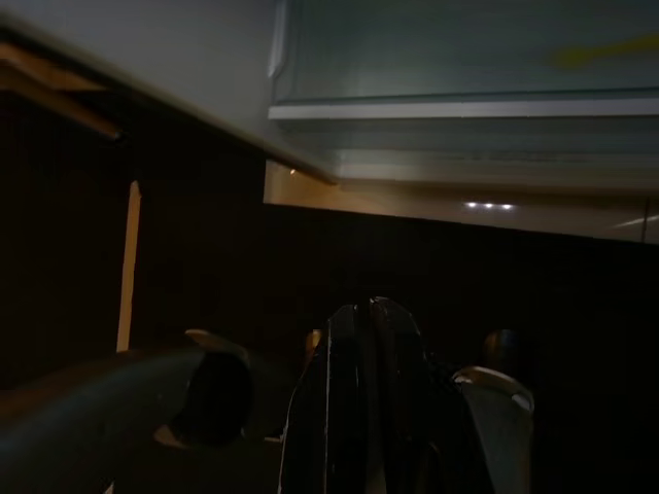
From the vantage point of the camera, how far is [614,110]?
0.278 m

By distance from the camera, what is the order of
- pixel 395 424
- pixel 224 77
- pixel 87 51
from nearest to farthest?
pixel 395 424
pixel 87 51
pixel 224 77

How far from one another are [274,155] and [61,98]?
674 mm

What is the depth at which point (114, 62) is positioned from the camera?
0.247 m

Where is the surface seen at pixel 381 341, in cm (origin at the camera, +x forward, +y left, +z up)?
(8.6, -1.1, -2.1)

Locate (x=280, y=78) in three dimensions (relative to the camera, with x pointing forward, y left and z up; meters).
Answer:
(0.387, 0.046, 0.152)

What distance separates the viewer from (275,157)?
17.71 inches

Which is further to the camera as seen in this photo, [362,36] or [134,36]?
[362,36]

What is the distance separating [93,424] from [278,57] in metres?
0.327

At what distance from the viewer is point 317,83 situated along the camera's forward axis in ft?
1.424

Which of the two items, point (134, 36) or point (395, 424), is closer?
point (395, 424)

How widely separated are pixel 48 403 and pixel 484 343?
20.05 inches

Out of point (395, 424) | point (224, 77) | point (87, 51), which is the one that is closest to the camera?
point (395, 424)

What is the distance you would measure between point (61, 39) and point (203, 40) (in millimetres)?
102

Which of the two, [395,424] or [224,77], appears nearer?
[395,424]

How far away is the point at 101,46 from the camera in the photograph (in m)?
0.237

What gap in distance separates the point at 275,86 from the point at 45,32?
0.645ft

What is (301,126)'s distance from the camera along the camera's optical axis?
15.39 inches

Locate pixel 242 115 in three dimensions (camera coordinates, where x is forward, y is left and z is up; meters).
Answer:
(0.353, 0.074, 0.107)

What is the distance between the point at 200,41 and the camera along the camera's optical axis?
0.973 ft

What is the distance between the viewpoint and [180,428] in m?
0.376

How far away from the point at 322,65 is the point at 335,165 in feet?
0.600

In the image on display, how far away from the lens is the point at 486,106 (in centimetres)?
31.0
